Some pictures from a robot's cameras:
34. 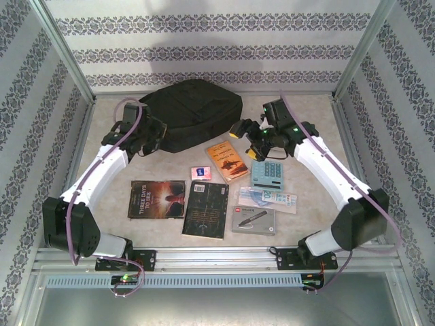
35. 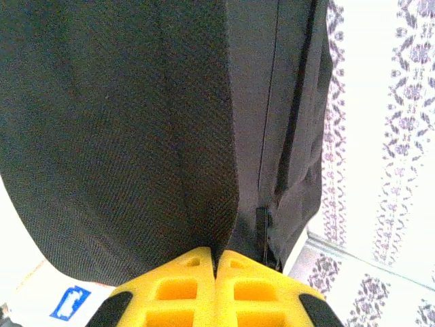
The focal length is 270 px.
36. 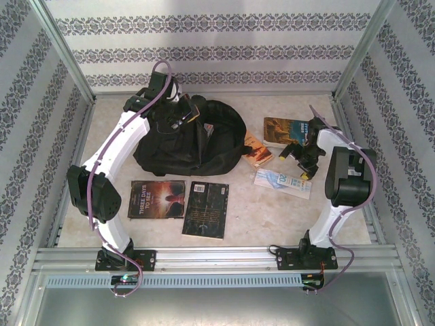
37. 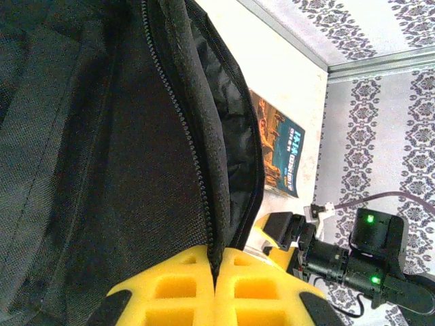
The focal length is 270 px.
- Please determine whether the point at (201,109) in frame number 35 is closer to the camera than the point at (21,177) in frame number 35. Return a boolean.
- True
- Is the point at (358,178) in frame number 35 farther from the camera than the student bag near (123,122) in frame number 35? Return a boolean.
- True
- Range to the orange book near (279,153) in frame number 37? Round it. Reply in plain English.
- Depth: 21 inches.
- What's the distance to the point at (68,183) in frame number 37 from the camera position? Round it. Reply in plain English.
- That's 8 inches.
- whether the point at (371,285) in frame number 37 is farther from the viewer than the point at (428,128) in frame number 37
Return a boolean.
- False
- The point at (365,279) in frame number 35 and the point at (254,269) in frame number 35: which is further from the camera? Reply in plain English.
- The point at (365,279) in frame number 35, I'd say.
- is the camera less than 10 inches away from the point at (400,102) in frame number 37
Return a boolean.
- False
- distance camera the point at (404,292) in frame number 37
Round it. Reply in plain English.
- 13 inches.
